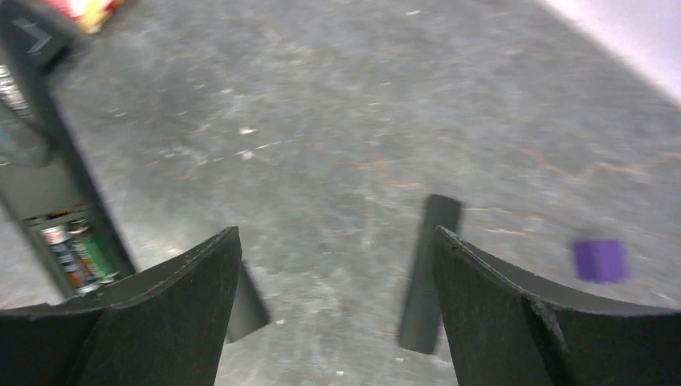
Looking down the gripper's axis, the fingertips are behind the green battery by 1.1 cm.
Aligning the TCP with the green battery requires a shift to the left.
